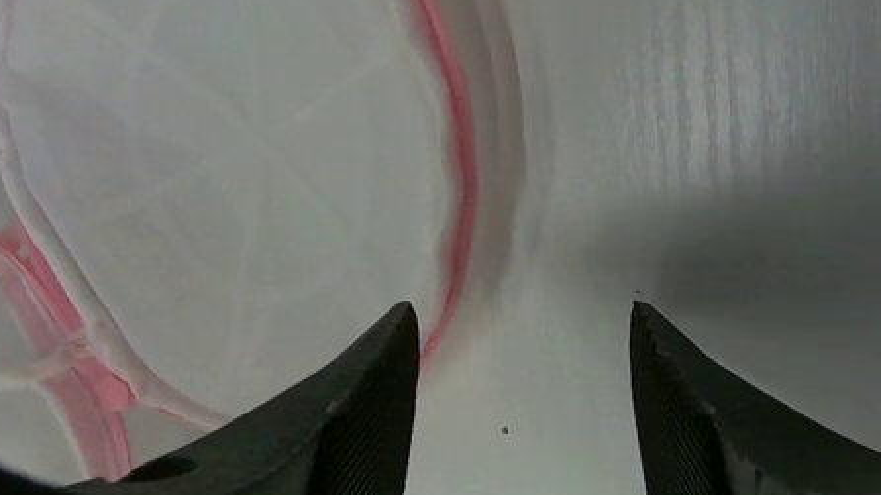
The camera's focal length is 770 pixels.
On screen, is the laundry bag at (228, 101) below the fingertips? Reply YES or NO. NO
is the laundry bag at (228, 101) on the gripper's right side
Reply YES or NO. NO
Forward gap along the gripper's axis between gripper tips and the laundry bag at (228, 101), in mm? 81 millimeters
